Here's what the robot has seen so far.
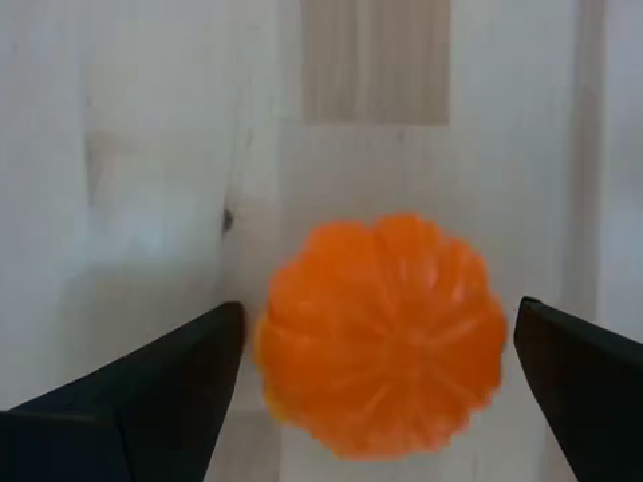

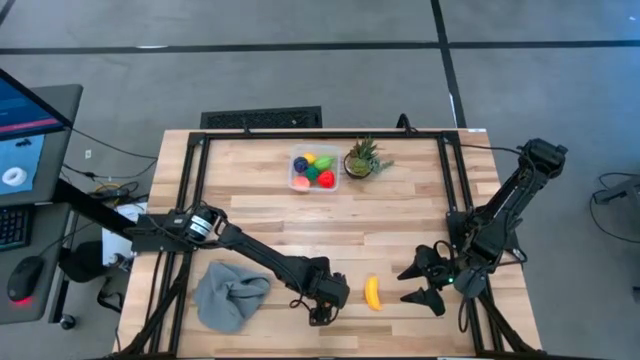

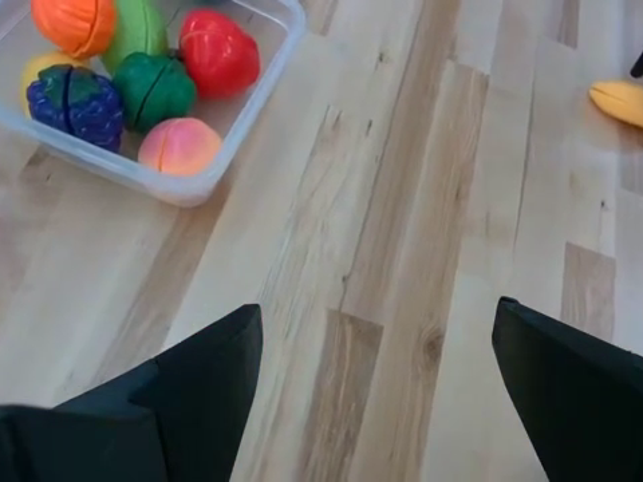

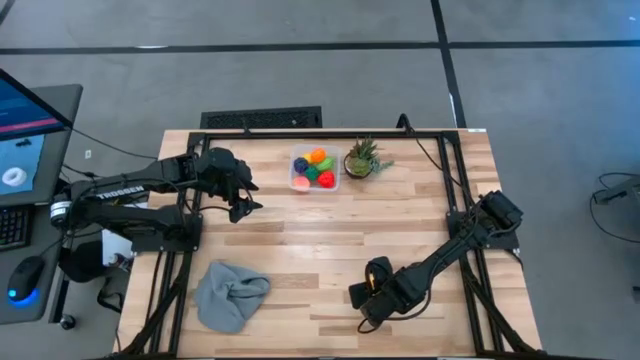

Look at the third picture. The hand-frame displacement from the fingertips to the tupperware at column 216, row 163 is 0.076 m to the left, 0.016 m up and 0.145 m forward.
